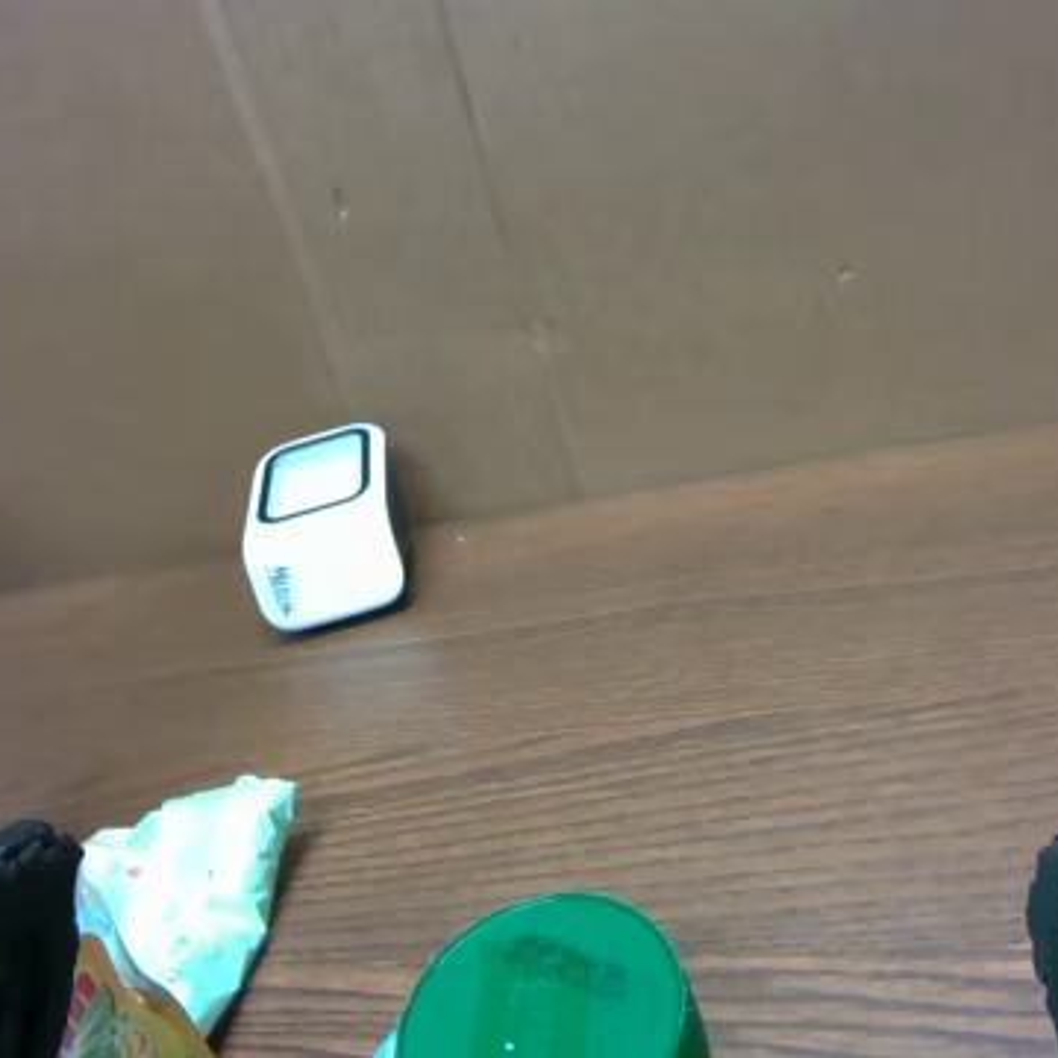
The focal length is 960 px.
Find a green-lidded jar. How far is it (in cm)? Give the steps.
Location: (556, 983)
Edge pixels: (421, 975), (686, 975)
Size in the image = 686 − 421 = 265 px
True size ≈ 6.2 cm
Depth = focal length × true size / size in the image = 960 × 6.2 / 265 = 22.5 cm
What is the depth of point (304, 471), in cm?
60.5
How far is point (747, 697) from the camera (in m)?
0.416
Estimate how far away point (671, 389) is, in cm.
61.7
